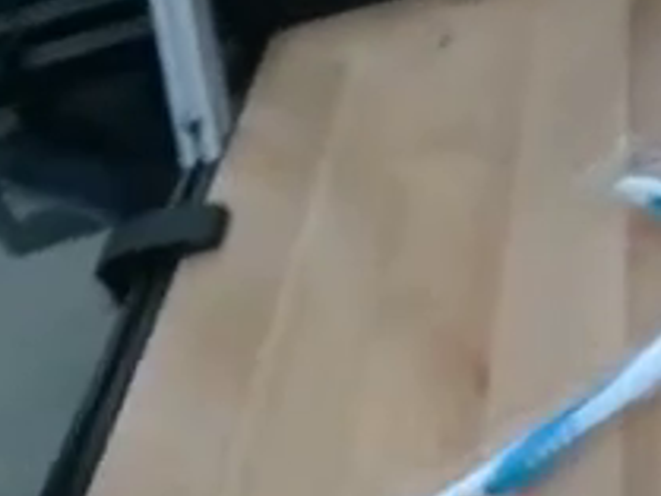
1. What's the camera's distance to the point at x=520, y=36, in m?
0.472m
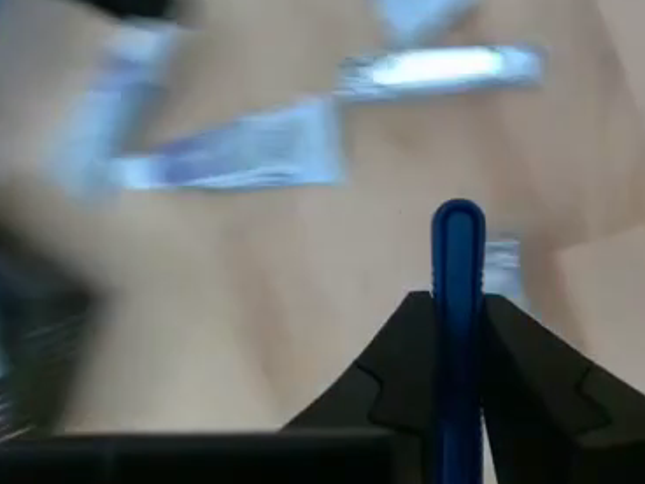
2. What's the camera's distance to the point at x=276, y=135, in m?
0.244m
